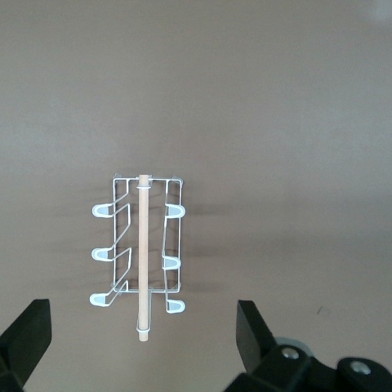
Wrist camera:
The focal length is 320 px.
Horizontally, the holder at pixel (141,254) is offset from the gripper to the left.
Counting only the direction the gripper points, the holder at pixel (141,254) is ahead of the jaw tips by 11.4in.
